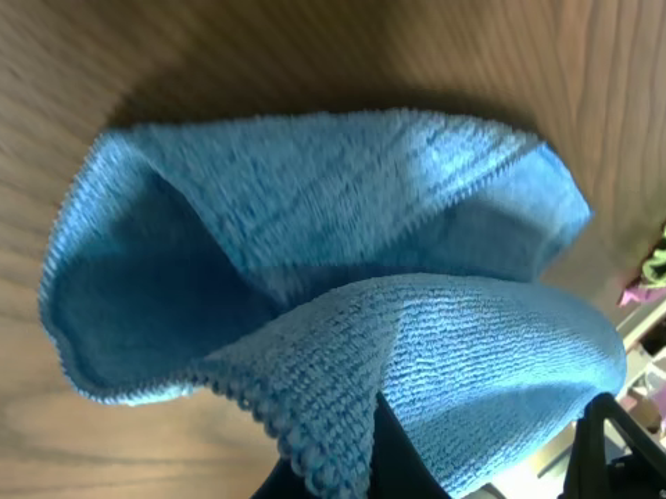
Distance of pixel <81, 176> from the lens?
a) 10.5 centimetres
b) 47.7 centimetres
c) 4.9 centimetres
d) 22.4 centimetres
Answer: a) 10.5 centimetres
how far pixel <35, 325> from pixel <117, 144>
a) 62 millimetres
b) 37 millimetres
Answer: a) 62 millimetres
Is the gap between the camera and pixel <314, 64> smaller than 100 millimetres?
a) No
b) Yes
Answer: a) No
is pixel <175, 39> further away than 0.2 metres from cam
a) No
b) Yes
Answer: a) No
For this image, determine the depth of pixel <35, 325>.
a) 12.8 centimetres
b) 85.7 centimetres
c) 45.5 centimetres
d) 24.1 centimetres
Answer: a) 12.8 centimetres
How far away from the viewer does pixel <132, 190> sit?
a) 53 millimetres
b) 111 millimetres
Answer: b) 111 millimetres
